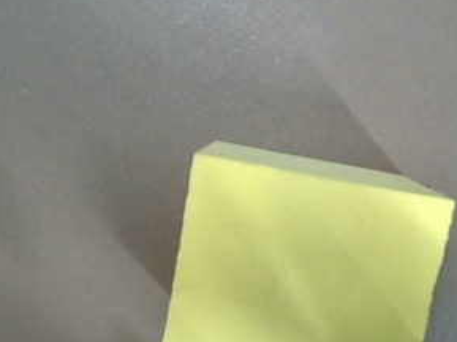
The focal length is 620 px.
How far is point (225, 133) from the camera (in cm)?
20.4
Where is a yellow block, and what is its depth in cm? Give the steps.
Pixel: (309, 258)
Edge pixels: (178, 265), (429, 307)
Apparent span = sqrt((429 - 178)^2 + (307 - 265)^2) = 254 px
Real span ≈ 6.2 cm
Distance from the camera = focal length * real span / apparent span = 620 * 6.2 / 254 = 15.1 cm
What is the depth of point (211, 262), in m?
0.147
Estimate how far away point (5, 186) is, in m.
0.206
